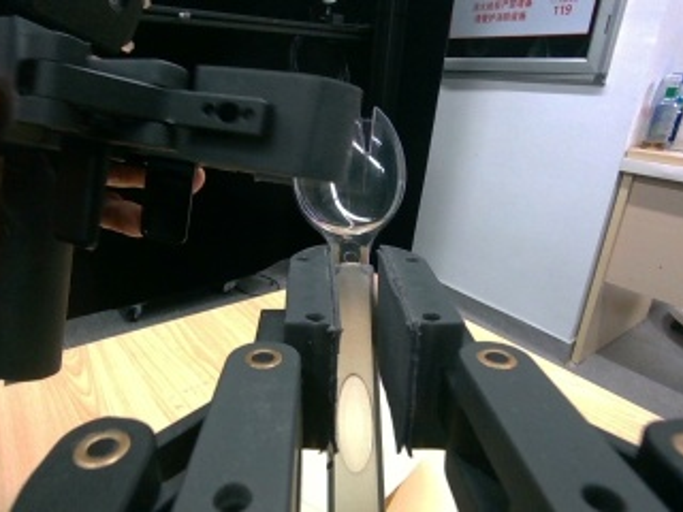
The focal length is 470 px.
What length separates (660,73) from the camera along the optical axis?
4.483 ft

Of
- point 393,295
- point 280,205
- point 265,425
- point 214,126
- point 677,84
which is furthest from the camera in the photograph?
point 280,205

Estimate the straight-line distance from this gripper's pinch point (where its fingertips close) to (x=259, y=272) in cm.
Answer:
185.3

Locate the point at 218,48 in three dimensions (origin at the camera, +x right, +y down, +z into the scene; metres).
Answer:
(-0.384, -0.649, 1.421)

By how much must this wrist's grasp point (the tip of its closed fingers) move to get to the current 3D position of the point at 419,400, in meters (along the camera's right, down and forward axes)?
(0.011, 0.018, -0.034)

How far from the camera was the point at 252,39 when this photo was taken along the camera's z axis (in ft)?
4.844

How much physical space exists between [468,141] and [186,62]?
1.052 metres

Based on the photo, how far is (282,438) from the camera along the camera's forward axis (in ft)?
0.176

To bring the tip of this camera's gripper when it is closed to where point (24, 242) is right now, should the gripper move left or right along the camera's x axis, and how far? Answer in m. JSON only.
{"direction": "left", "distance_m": 0.126}

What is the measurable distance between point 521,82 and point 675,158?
1.707 feet

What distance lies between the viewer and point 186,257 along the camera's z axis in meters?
1.716

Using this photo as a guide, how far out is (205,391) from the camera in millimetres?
487

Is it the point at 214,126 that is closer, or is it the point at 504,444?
the point at 504,444

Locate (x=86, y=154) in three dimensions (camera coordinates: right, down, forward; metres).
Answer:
(-0.082, -0.033, 0.145)

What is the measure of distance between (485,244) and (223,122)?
71.14 inches

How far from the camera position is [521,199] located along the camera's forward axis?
65.99 inches

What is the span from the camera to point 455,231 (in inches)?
75.88

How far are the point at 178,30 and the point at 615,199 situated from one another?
4.606 ft

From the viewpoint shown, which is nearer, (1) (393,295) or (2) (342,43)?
(1) (393,295)

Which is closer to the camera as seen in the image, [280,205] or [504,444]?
[504,444]

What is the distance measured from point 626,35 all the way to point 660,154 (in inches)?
13.73

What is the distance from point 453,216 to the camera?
1.920 metres

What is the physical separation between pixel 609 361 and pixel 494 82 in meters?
1.055

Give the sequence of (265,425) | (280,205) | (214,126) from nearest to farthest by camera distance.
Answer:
1. (265,425)
2. (214,126)
3. (280,205)

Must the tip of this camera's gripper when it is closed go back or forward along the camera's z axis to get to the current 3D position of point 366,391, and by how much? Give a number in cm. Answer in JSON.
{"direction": "back", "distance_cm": 2.6}

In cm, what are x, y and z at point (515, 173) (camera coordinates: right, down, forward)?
(61.2, -29.1, 167.6)

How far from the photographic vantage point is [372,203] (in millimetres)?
116
